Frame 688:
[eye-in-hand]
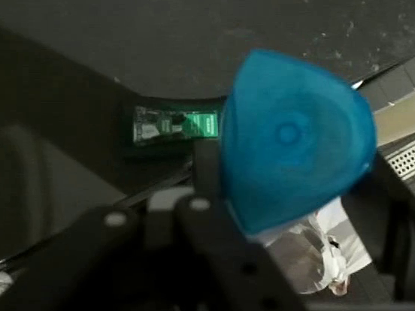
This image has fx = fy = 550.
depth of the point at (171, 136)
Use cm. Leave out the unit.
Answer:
42.2
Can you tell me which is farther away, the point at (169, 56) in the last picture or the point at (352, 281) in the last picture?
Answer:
point at (352, 281) in the last picture
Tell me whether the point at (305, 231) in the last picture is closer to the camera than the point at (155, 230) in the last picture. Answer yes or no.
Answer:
no
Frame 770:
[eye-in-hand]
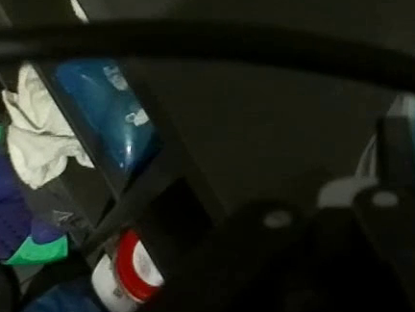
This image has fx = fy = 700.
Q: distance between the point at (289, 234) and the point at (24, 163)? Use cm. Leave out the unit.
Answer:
82.9
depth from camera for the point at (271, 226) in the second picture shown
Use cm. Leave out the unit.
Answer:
11.6
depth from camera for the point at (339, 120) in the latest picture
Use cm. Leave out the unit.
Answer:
39.7
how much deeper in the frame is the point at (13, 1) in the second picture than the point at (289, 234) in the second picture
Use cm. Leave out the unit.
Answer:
56.1
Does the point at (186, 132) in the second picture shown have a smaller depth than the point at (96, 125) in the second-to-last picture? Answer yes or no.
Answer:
yes
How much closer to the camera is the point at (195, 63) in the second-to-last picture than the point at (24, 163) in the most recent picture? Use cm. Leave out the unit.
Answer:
45.3
